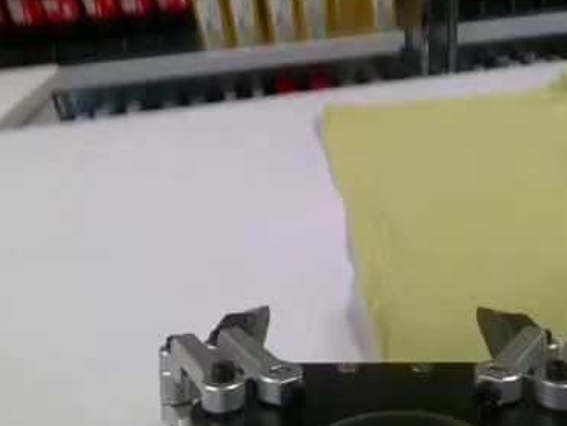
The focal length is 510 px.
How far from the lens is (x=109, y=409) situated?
0.257 metres

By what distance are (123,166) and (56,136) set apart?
106 mm

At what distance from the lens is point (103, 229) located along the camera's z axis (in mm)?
377

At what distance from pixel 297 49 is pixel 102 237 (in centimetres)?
60.3

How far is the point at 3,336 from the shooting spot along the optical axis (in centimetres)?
30.7

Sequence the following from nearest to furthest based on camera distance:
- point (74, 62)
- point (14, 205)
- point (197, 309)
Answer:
point (197, 309)
point (14, 205)
point (74, 62)

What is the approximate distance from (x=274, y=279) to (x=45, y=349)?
0.130 meters

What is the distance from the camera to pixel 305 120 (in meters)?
0.486

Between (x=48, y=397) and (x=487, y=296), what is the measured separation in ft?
0.784

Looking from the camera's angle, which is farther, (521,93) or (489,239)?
(521,93)

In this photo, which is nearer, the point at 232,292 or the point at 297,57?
the point at 232,292

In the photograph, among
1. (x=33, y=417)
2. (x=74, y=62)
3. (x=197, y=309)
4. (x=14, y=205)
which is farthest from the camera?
(x=74, y=62)

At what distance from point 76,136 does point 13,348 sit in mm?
254

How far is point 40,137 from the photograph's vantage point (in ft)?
1.667

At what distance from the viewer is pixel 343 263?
32.5 centimetres

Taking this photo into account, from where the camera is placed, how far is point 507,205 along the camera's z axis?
0.344 meters

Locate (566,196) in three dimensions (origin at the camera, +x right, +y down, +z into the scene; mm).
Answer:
(205, -12, 342)

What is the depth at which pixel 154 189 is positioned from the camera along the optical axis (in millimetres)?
411

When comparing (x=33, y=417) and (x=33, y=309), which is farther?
(x=33, y=309)

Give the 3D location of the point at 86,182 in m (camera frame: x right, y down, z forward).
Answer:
(-0.157, -0.026, 0.430)

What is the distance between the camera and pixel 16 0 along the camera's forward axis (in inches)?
33.43

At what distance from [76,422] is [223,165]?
0.229 metres

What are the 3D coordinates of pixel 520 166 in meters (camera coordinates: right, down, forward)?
(0.187, -0.036, 0.378)
